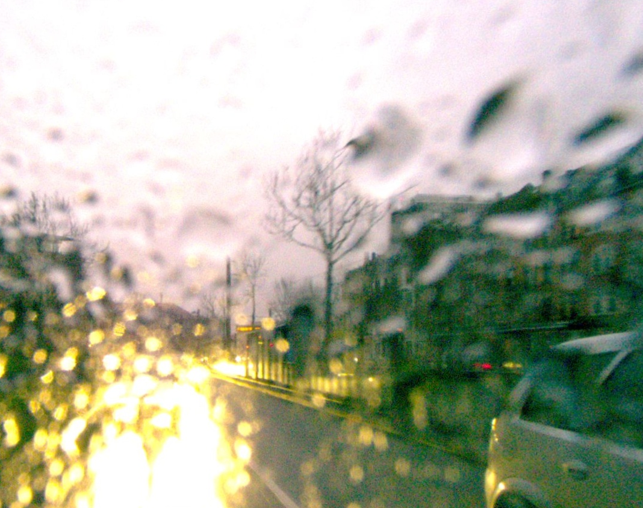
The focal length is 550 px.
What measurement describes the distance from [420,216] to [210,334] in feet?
146

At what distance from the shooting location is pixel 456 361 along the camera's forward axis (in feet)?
107

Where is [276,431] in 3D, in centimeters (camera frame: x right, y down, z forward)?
(-89, 366, 1135)

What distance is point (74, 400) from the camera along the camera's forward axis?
16.1 metres

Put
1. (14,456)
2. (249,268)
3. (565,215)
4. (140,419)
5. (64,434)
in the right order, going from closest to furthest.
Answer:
1. (14,456)
2. (64,434)
3. (140,419)
4. (249,268)
5. (565,215)

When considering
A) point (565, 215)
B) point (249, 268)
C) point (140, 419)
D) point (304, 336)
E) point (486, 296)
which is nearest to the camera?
point (140, 419)

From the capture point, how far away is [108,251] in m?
28.4

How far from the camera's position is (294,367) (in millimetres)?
21791

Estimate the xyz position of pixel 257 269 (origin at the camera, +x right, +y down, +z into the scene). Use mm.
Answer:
(-3718, 800, 32091)

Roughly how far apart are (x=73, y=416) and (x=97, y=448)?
6.83 ft

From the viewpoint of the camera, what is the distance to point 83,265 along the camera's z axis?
29126 mm

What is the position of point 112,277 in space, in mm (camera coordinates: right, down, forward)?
(-10561, 933, 26861)

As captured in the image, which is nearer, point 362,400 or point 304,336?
point 362,400

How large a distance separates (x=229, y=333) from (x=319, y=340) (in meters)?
16.9

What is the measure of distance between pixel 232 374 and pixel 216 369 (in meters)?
9.26

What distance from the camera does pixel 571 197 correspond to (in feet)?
198

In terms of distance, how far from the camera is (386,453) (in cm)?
911

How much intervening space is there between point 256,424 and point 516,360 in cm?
2054

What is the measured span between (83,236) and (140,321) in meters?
19.2

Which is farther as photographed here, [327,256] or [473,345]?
[473,345]

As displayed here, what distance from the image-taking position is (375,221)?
59.9ft

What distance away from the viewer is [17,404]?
529 inches

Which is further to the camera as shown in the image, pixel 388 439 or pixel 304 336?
pixel 304 336
